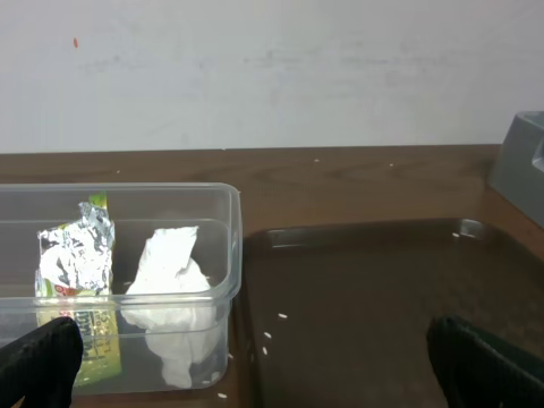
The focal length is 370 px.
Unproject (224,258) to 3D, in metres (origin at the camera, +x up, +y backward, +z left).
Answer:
(-0.047, -0.318, 0.041)

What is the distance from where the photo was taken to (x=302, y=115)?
1.961 ft

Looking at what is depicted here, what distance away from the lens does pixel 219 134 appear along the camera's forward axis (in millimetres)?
597

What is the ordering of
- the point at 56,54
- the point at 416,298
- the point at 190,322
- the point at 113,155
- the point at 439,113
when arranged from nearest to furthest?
the point at 190,322, the point at 416,298, the point at 56,54, the point at 113,155, the point at 439,113

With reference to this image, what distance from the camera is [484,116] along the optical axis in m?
0.64

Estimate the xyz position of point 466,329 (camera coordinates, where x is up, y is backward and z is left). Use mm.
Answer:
(-28, -83, -43)

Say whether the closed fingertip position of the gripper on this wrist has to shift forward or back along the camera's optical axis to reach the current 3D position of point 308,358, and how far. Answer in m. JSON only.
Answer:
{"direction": "forward", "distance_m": 0.180}

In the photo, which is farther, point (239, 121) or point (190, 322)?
point (239, 121)

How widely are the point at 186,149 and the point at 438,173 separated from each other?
39.4cm

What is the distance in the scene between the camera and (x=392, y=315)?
31.5 cm

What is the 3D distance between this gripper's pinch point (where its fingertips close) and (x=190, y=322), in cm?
13.0

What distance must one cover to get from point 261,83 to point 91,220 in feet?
1.24

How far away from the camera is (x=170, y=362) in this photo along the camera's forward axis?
0.778 ft

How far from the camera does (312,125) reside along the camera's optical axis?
60.9 cm

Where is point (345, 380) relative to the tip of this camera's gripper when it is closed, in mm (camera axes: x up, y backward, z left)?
(-91, -166, -56)

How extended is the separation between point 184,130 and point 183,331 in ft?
1.40

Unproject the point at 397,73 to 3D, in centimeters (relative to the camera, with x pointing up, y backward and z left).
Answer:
(20.5, -58.3, -19.6)

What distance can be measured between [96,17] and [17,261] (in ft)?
1.16

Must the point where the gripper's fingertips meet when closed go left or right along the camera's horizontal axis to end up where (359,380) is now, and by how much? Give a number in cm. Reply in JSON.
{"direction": "right", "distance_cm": 6.7}

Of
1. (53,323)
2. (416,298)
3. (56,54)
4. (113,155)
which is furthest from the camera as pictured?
(113,155)

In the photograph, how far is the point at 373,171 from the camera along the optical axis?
55.8 cm

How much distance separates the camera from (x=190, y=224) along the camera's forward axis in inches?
12.21

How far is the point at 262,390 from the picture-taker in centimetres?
25.1

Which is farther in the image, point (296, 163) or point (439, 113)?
point (439, 113)

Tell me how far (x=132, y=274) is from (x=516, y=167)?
47.8 cm

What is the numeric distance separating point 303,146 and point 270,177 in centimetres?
12.6

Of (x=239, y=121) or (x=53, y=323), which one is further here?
(x=239, y=121)
